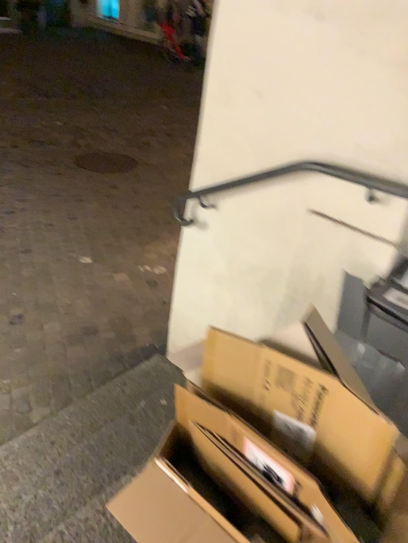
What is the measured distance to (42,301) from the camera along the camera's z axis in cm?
290

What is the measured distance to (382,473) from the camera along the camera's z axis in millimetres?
793

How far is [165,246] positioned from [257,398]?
2727 mm

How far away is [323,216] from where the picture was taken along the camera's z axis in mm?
1502

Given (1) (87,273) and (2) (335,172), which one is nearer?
(2) (335,172)

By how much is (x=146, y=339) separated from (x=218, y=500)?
1737 mm

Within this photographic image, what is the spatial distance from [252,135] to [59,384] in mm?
1535

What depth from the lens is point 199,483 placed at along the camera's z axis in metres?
1.03

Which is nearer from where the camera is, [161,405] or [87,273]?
[161,405]

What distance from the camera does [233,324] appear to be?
1.94 metres

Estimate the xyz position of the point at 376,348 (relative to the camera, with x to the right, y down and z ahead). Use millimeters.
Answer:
(490, 233, 1277)

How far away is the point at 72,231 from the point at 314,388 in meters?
3.24

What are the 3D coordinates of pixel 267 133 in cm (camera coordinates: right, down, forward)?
(23, -47, 160)

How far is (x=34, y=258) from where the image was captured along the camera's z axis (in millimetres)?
3346

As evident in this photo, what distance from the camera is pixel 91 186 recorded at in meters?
4.84

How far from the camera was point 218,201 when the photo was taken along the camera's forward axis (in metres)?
1.81

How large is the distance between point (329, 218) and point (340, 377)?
702mm

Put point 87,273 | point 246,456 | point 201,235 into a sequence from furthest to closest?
point 87,273 → point 201,235 → point 246,456

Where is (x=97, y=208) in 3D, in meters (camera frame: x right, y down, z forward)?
(-1.00, -0.55, 4.30)

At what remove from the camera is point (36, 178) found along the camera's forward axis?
488 centimetres

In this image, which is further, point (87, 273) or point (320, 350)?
point (87, 273)

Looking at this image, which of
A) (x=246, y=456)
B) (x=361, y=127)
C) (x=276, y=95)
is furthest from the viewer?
(x=276, y=95)

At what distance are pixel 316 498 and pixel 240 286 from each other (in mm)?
1138
